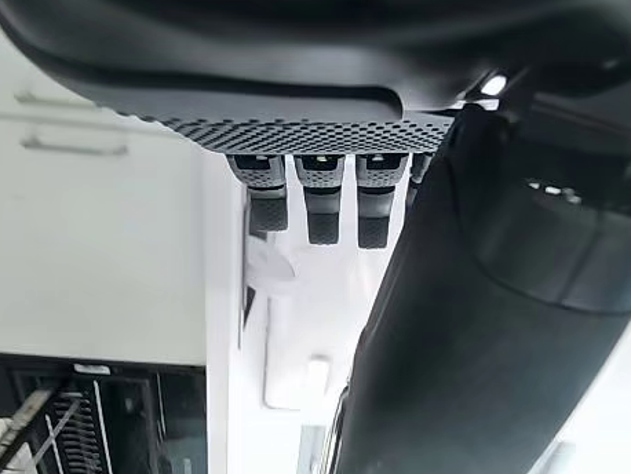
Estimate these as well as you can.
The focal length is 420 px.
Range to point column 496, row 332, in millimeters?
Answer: 58 millimeters
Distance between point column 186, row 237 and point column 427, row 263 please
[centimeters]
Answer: 62.4 centimeters
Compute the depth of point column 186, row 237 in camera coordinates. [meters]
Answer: 0.650 meters
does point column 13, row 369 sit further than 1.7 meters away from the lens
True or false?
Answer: false
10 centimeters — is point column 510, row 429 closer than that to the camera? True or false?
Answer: true
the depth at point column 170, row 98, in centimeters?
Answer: 6.3 centimeters
